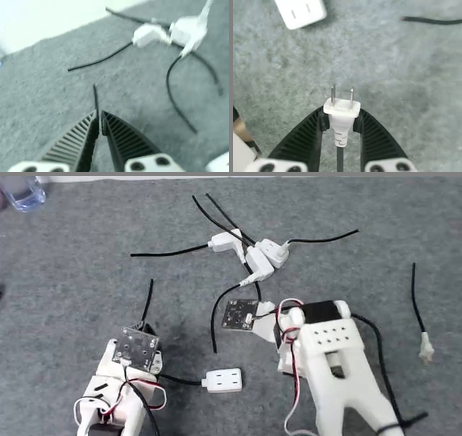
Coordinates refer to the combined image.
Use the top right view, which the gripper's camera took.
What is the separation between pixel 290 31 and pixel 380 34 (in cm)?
8.5

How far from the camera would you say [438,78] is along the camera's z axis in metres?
0.18

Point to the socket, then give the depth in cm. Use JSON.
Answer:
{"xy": [301, 12], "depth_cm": 12.9}

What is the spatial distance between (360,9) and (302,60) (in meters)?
0.07

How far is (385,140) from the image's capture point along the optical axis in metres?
0.09

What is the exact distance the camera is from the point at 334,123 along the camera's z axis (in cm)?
12.7

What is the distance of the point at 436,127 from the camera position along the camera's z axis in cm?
21.2

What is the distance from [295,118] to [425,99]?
6.06 inches

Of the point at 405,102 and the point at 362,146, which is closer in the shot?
the point at 362,146

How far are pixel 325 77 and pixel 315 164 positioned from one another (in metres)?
0.10

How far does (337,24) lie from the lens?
0.15 metres

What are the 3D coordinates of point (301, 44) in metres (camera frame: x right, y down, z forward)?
(-0.043, -0.039, 0.156)

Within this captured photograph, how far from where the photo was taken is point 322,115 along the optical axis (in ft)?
0.40

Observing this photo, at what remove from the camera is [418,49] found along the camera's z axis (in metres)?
0.17

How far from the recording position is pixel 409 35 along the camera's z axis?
15.9 cm

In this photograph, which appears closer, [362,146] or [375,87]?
[362,146]

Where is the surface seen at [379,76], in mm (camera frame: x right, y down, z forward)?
(35, -9, 175)

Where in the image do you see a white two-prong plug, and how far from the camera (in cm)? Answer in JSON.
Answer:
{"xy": [341, 107], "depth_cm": 12.5}

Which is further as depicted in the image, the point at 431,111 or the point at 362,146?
the point at 431,111
